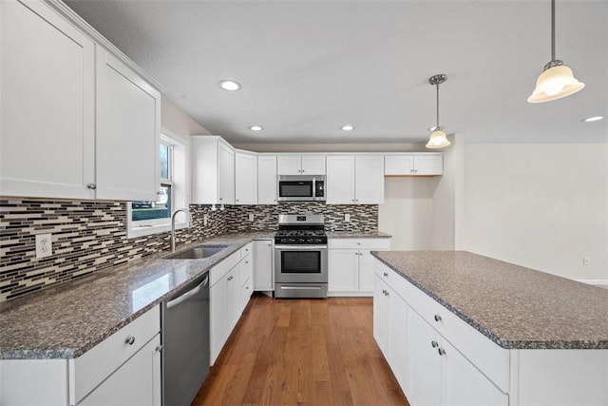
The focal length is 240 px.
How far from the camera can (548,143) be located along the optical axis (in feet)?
13.2

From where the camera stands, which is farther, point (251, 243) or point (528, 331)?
point (251, 243)

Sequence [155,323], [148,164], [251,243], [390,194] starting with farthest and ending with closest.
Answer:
[390,194]
[251,243]
[148,164]
[155,323]

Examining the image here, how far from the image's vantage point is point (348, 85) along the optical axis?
203cm

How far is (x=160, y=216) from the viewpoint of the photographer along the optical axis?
244 cm

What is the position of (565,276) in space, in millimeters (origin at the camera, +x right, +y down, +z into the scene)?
(4523, 1264, 4082)

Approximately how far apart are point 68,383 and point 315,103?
96.1 inches

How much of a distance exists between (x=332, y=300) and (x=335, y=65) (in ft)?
9.35

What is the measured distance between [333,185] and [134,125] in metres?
2.77

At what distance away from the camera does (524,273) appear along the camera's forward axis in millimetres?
1492

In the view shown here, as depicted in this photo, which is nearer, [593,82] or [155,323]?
[155,323]

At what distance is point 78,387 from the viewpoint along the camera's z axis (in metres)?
0.72

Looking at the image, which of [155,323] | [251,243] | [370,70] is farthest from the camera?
[251,243]

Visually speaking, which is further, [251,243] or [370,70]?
[251,243]

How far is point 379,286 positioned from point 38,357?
1972 mm

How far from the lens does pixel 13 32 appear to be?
2.68ft

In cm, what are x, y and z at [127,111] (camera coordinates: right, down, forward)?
(-100, -52, 134)

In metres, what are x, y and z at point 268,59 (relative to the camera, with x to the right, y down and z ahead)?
(-0.25, -1.01, 1.66)

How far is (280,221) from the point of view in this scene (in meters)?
3.90

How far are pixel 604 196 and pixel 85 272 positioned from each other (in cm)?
712

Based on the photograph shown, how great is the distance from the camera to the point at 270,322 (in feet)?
8.73

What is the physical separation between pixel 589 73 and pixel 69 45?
3418mm

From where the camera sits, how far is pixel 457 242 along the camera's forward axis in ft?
11.2
